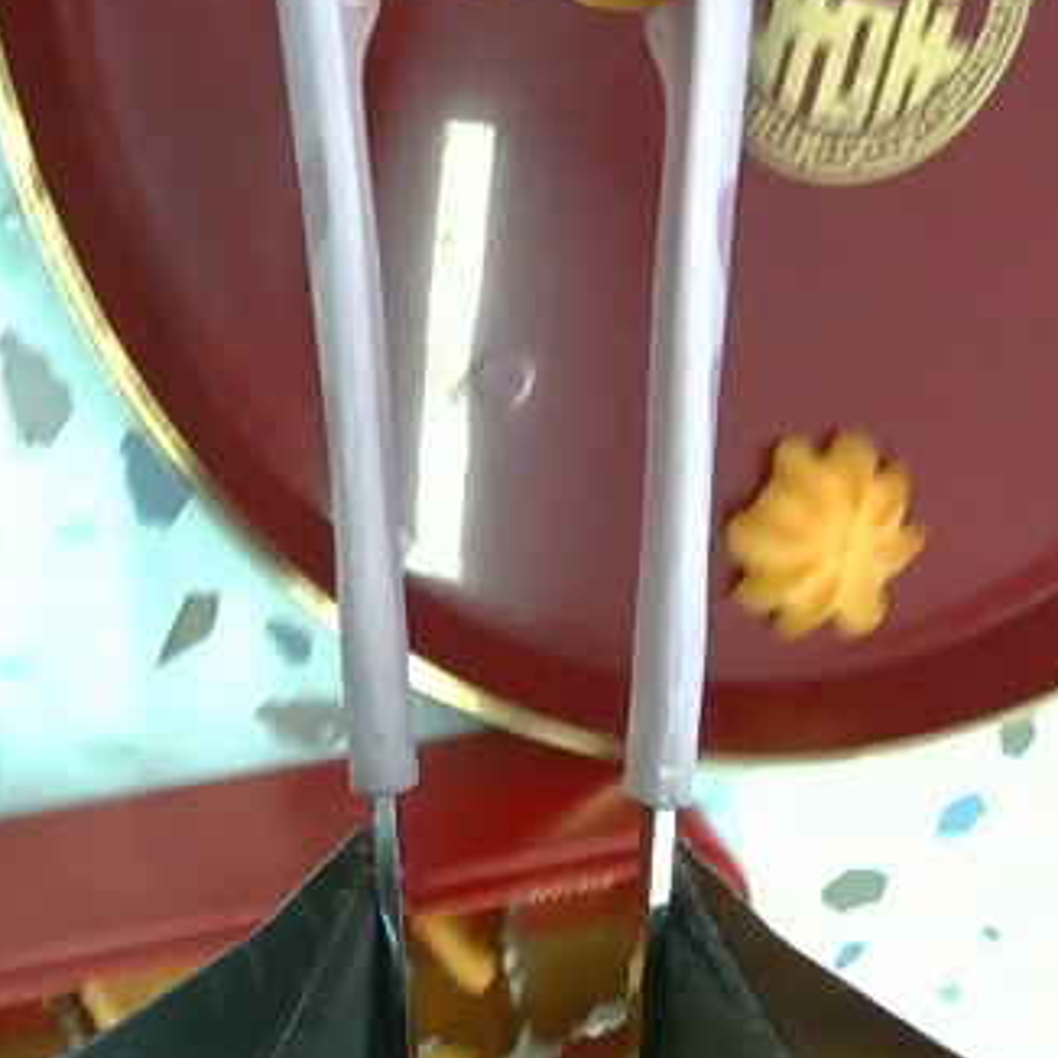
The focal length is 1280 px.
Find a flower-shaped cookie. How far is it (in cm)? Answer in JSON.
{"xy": [816, 550], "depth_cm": 26.6}
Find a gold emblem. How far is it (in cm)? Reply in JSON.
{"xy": [894, 1], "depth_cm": 23.3}
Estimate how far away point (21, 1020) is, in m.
0.254
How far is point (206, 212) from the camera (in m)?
0.223
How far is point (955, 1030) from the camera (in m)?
0.356
